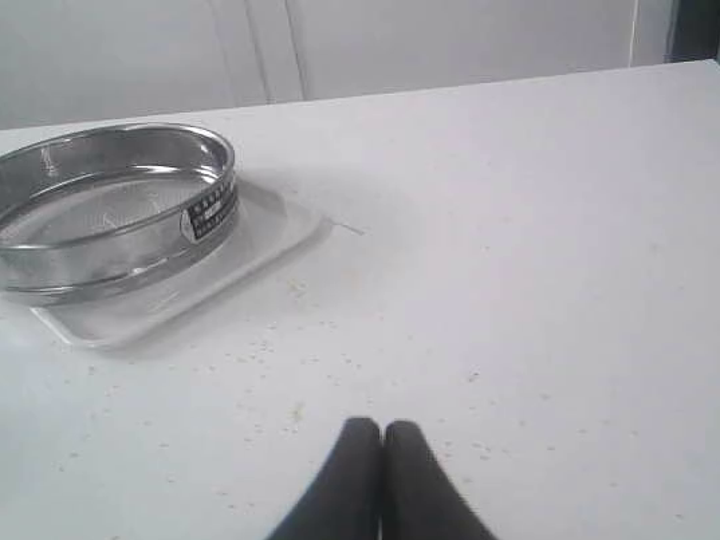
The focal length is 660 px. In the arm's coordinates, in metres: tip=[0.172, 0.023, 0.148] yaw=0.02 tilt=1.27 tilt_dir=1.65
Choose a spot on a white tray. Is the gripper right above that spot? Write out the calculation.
White tray: pixel (176, 306)
Spot straight below the gripper: below the picture
Gap right in the picture ≈ -0.160 m
Gap up in the picture ≈ 0.261 m
Picture right, in the arm's axes = (cos(yaw), sin(yaw)) = (cos(0.02), sin(0.02)) = (1.000, 0.020)
Picture up, in the arm's axes = (-sin(yaw), cos(yaw)) = (-0.020, 1.000)
Move = gap right · picture right + gap up · picture up = -0.160 · (1.000, 0.020) + 0.261 · (-0.020, 1.000) = (-0.165, 0.258) m
Goal = tip + move = (0.172, 0.023) + (-0.165, 0.258) = (0.007, 0.281) m
Length of the move = √((-0.165)² + 0.258²) = 0.306 m
Lined up (within 0.02 m)? 0.306 ≥ 0.02, so no
